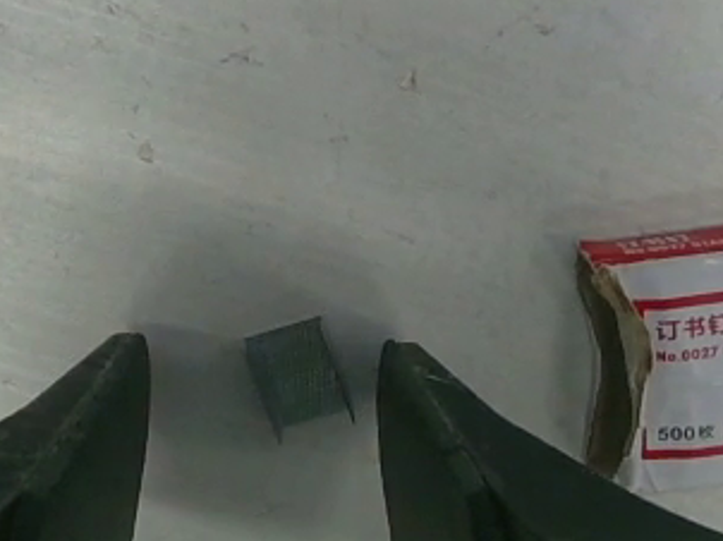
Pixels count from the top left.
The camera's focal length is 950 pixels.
Please tell me the depth of the surface at (295, 530) as seen from the camera. Measure in mm.
Answer:
162 millimeters.
Is the surface at (314, 429) further away from the camera than the surface at (118, 357)?
Answer:
Yes.
Find the distance between the surface at (290, 257) and the camera. Measure in mm.
Answer:
145 millimeters.
Tell me how far it is between the surface at (290, 257) and the surface at (120, 94). Measure in mm.
Answer:
35 millimeters.
Estimate depth: the surface at (204, 15). Measure in mm.
Answer:
131 millimeters.
